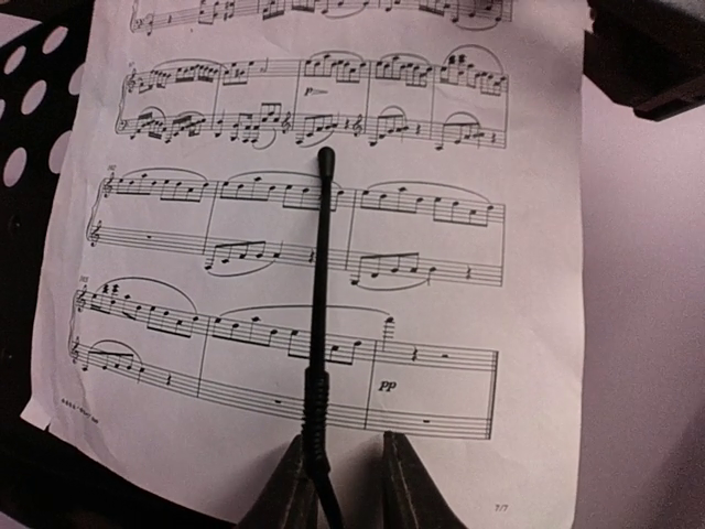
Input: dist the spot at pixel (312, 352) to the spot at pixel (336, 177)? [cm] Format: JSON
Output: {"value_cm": 5.4}
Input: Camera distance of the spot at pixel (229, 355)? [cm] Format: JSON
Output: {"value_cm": 10.9}
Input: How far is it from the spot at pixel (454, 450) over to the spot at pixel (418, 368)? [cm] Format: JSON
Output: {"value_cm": 2.6}
